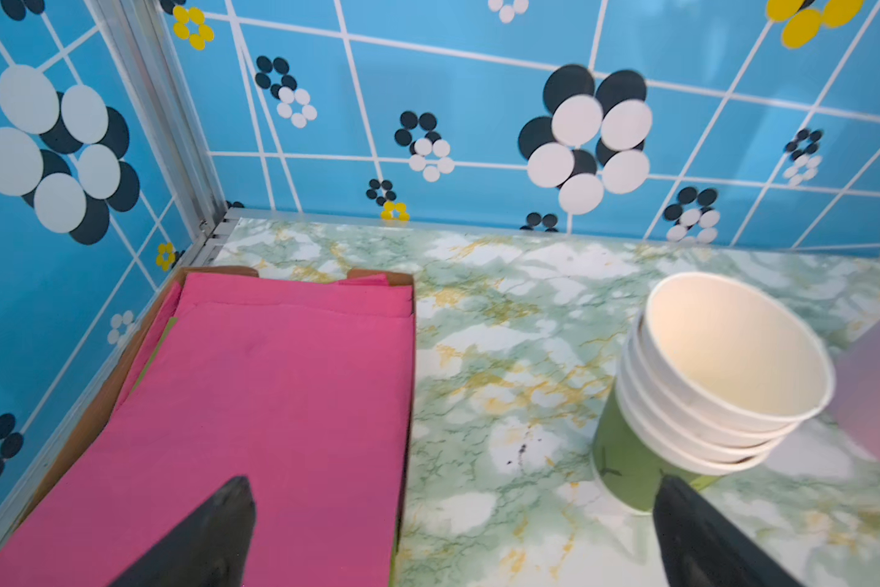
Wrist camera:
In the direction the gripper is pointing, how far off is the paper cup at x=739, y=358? 0.129 m
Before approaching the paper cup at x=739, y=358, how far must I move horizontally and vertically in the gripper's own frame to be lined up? 0.172 m right, 0.067 m down
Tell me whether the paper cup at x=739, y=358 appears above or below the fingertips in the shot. above
